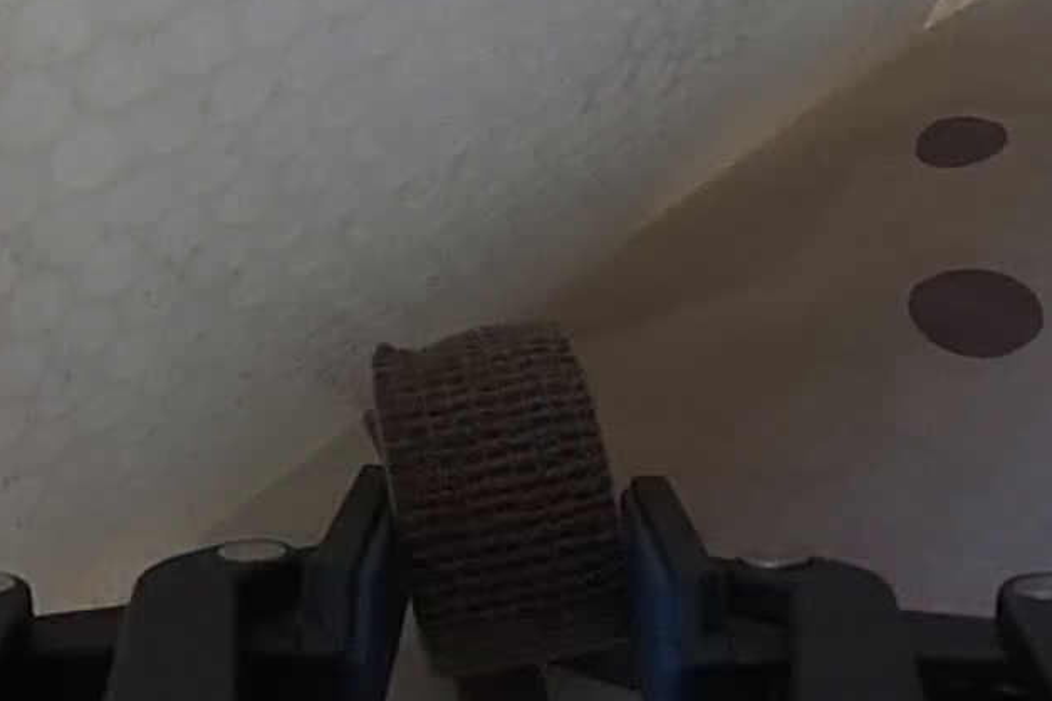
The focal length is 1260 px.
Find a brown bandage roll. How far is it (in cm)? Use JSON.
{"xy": [487, 436], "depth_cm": 13.4}
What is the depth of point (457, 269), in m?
0.191
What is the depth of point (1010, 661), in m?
0.088
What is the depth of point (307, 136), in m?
0.144
